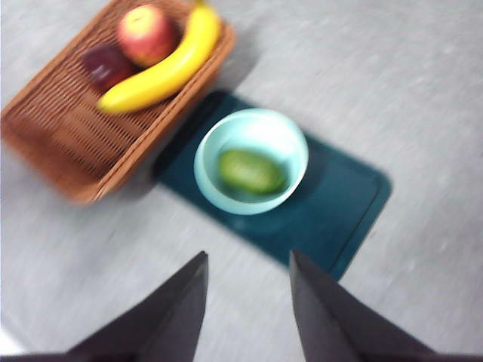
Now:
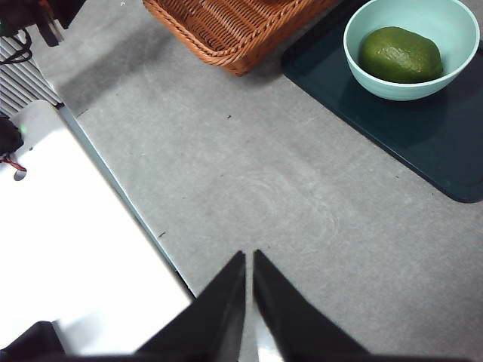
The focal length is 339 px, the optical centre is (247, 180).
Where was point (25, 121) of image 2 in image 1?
out of view
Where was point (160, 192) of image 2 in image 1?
[56, 330]
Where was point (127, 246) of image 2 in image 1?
out of view
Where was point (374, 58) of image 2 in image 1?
[228, 178]
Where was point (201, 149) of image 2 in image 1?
[90, 276]
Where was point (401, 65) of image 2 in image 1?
[249, 184]
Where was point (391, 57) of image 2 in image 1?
[240, 177]
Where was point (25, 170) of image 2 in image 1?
out of view
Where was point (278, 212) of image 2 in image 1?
hidden
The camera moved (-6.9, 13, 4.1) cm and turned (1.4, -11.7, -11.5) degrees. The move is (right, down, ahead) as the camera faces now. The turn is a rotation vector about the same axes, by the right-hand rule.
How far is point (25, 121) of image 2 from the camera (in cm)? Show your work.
In image 1: out of view, so can't triangulate
Estimated depth ≈ 48.4 cm
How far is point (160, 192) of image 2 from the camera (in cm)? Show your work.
In image 1: (56, 330)
Lens distortion: small
With the camera's turn undone = (56, 330) rotated by (-1.4, 11.7, 11.5) degrees = (113, 294)
Disparity in y = 294 − 192 = 102 px
Pixels from centre = 294 − 180 = 114 px
Depth = (focal length × move down − pixels from centre × move ahead) ÷ disparity = (339 × 13 − 114 × 4.1) ÷ 102 = (4407 − 467.4) ÷ 102 = 3939.6 ÷ 102 = 38.6 cm
